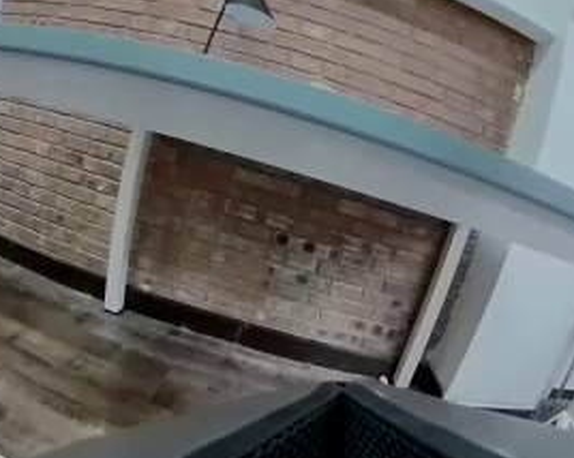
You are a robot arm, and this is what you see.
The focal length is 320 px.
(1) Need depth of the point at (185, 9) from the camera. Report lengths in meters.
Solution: The depth is 0.973 meters.
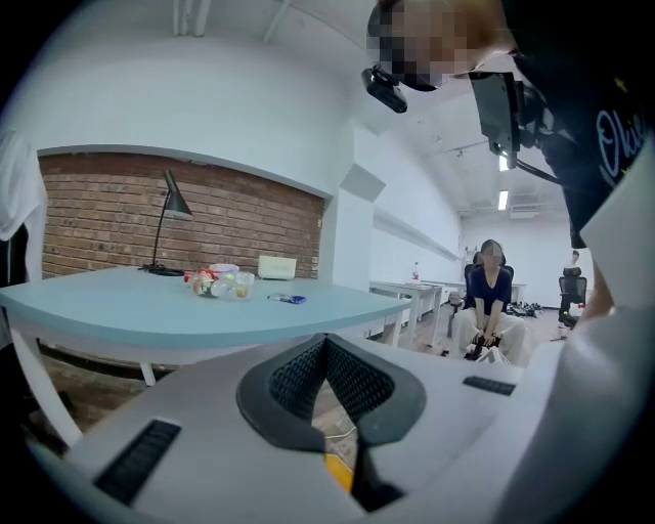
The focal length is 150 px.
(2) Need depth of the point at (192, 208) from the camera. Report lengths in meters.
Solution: The depth is 0.717 meters.
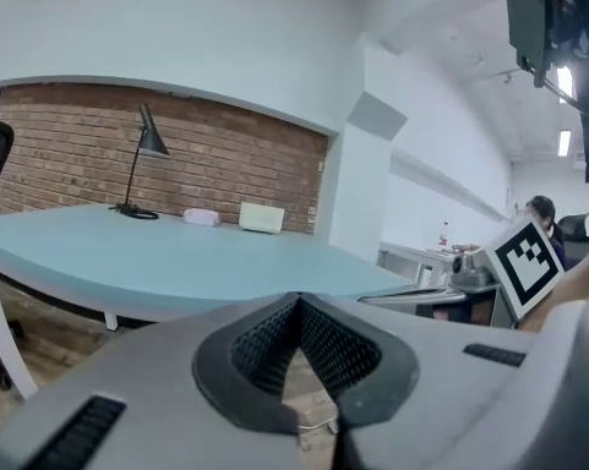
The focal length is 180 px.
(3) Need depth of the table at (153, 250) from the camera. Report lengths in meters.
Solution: The depth is 0.372 meters.
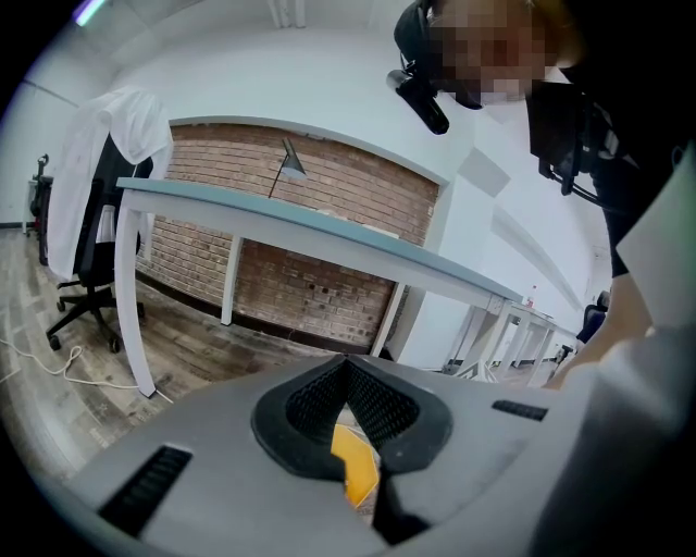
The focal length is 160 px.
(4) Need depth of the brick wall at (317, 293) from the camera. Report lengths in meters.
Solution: The depth is 1.063 meters.
